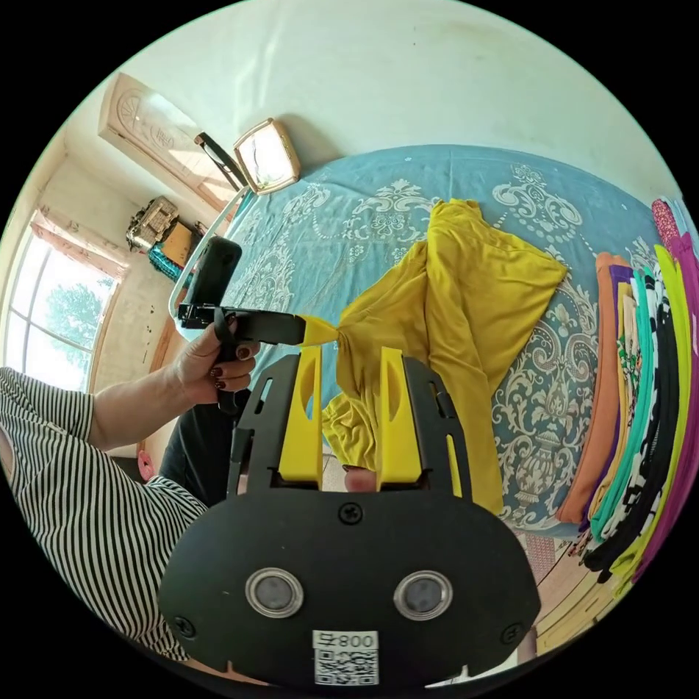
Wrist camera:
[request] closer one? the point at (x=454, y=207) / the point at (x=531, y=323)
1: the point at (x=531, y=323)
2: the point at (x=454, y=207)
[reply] 1
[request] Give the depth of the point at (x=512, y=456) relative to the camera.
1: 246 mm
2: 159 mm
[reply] 1
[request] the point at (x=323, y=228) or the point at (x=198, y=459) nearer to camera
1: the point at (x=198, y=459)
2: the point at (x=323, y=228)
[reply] 1
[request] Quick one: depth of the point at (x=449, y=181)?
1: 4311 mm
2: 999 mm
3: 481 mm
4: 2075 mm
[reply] 3
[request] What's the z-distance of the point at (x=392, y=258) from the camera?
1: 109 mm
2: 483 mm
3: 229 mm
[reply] 2
